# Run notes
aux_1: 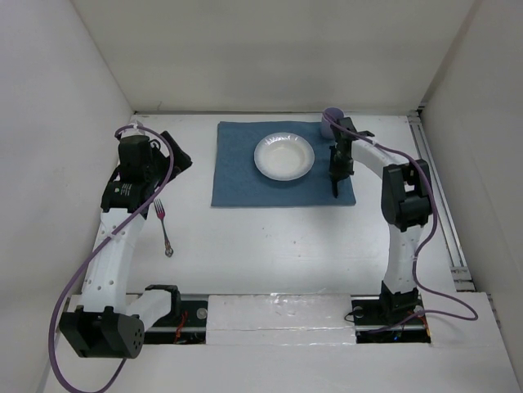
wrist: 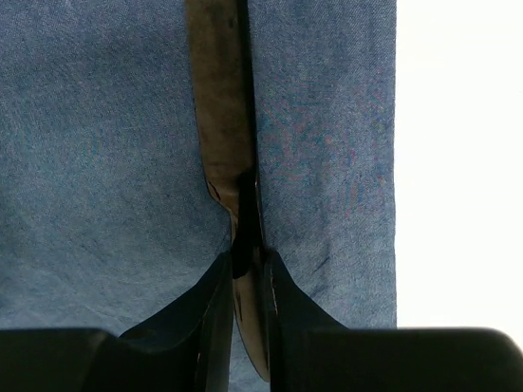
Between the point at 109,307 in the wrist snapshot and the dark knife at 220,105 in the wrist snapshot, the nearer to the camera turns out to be the dark knife at 220,105 in the wrist snapshot.
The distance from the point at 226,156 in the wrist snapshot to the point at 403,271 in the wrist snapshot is four inches.
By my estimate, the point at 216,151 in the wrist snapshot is five inches from the camera.
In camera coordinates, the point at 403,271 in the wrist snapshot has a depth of six inches.
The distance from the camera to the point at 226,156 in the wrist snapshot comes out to five inches.
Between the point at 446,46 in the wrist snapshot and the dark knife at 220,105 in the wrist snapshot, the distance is three inches.
